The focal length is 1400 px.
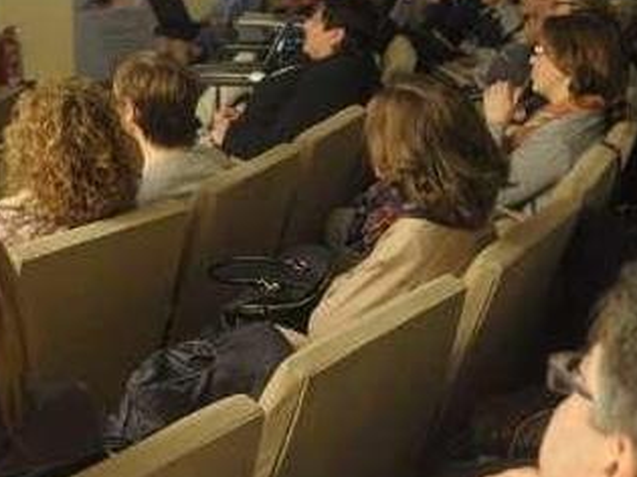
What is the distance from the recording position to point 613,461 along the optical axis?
1.08m

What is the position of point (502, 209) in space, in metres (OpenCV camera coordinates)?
(0.51, -0.08, 3.87)

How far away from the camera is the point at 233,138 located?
503cm

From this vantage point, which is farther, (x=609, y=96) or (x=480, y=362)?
(x=609, y=96)

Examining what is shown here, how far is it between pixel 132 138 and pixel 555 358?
2.00m

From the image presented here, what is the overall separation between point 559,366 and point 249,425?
1.75 feet

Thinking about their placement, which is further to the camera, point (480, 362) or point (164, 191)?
point (164, 191)

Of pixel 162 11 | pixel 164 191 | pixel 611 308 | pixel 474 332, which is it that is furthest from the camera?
pixel 162 11

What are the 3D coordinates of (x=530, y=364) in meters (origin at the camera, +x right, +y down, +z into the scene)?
(0.42, 0.25, 2.81)

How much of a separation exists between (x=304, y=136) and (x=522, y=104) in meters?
0.91

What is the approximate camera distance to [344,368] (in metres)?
1.87

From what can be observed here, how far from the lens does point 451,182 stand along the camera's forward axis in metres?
2.67

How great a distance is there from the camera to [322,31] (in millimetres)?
4959

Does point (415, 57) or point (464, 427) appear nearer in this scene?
point (464, 427)

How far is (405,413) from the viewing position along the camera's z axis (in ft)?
7.10

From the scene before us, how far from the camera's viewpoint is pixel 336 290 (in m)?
2.64

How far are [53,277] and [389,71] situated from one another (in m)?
3.20

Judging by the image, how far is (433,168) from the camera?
267 centimetres

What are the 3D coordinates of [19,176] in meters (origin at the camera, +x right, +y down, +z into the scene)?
(-0.62, -0.13, 2.89)

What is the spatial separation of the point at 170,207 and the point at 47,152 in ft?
1.01

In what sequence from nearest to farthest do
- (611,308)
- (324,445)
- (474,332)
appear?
(611,308)
(324,445)
(474,332)

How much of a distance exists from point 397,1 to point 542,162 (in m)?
4.71

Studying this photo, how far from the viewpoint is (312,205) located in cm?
398
